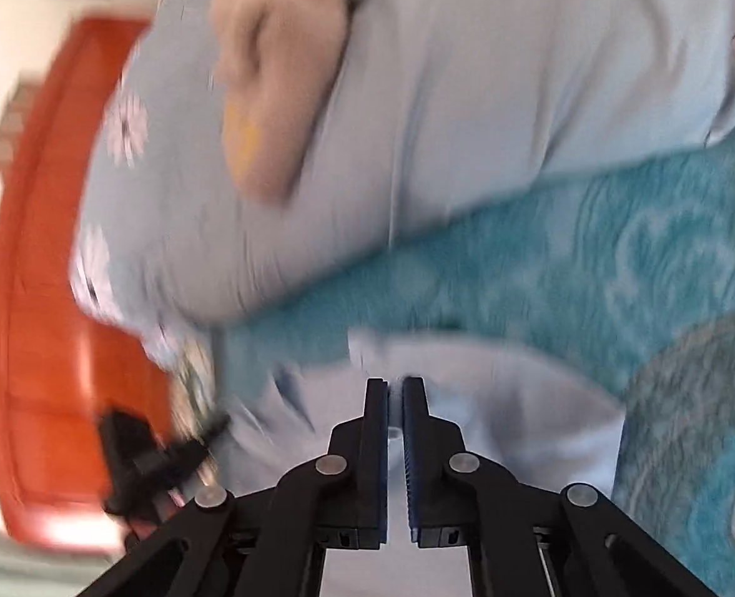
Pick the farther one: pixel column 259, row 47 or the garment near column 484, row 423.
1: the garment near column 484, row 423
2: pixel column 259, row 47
2
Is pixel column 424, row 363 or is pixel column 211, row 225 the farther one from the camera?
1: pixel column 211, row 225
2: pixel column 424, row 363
1
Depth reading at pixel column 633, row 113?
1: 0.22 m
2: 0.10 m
2
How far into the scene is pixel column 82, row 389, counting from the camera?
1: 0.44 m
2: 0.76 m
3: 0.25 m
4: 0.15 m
2
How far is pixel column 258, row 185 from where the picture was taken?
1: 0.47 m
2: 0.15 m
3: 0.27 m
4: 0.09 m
3
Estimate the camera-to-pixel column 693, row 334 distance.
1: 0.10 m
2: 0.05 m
1
